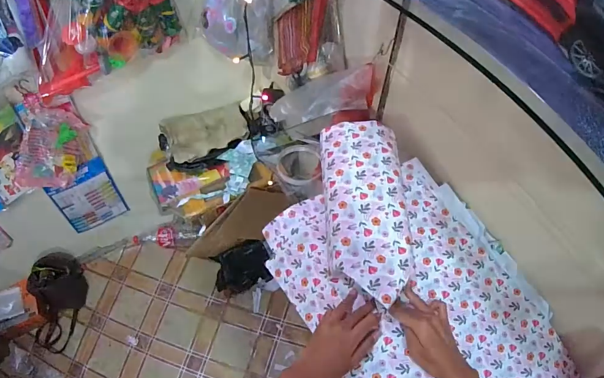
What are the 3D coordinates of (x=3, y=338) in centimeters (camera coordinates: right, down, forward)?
(-135.7, 61.9, 119.1)

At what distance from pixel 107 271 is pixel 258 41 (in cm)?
126.3

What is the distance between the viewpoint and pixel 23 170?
3.149 feet

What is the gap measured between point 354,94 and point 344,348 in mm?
497

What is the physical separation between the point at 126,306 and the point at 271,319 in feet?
2.117

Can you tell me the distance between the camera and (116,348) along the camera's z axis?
1.340m

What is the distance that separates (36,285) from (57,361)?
13.62 inches

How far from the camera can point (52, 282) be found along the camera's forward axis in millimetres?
1358

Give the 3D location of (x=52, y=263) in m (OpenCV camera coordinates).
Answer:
(-1.110, 0.298, 1.378)

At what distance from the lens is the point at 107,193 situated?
52.85 inches

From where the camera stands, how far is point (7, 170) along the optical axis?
37.08 inches

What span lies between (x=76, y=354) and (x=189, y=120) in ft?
3.640

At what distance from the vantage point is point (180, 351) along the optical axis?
134.5cm

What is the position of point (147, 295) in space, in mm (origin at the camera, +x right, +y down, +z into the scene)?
(-671, 447, 1487)

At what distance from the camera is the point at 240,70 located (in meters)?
1.237

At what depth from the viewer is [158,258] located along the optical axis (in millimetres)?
1597

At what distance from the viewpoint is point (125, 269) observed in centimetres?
154.0

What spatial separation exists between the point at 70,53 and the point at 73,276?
3.513ft
